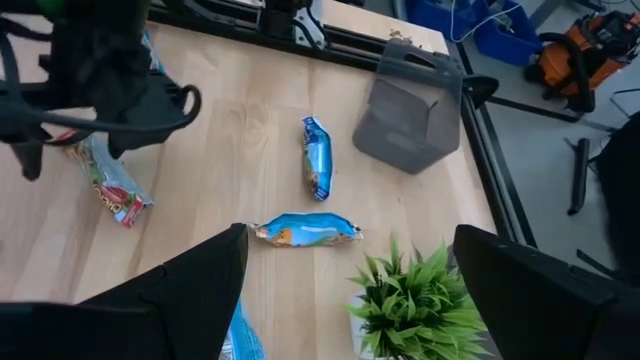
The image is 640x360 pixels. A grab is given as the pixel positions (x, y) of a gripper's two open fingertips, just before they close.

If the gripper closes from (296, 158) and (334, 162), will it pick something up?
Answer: Yes

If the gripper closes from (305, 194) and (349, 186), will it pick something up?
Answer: No

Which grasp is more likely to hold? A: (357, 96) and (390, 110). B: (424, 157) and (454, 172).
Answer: A

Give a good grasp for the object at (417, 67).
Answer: [[362, 87], [400, 111]]

